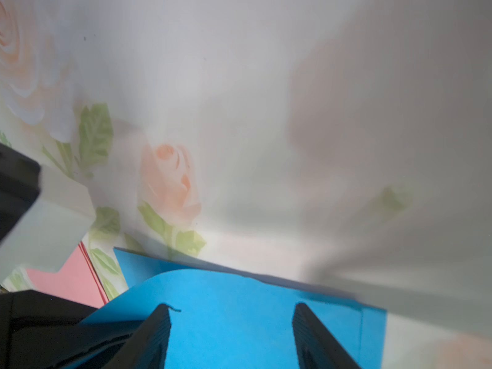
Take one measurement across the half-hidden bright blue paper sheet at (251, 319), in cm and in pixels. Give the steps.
Actual size ≈ 16.5 cm
Endpoints: (85, 319), (385, 319)
Apparent size = 385 − 85 = 300 px
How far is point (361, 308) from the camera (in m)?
0.094
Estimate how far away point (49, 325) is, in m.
0.115
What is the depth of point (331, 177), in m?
0.079
